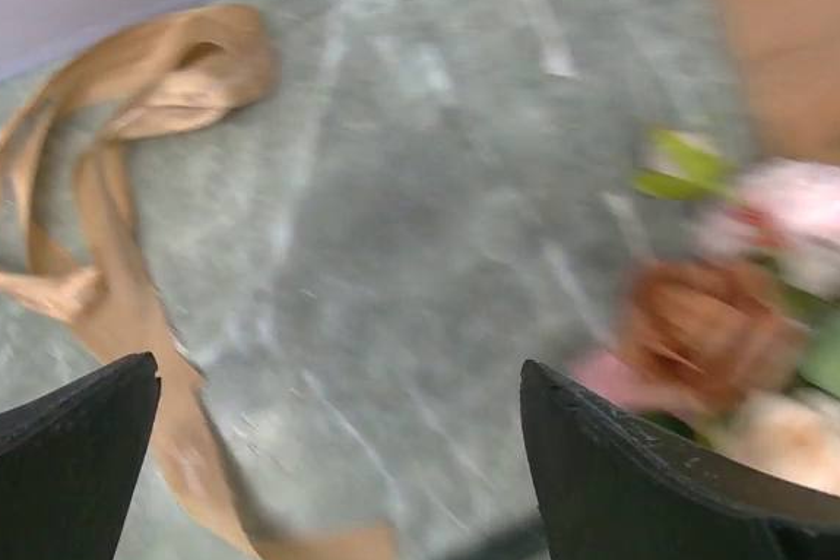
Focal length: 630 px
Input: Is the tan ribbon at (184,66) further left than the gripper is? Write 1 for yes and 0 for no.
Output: 1
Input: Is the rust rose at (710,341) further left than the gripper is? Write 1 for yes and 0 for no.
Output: 0
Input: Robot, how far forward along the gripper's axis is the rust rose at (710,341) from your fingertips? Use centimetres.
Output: 3.1
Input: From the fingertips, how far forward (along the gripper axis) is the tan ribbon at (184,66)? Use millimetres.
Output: 174
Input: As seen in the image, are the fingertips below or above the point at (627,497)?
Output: above
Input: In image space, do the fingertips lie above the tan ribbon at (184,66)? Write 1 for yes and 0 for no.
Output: 0
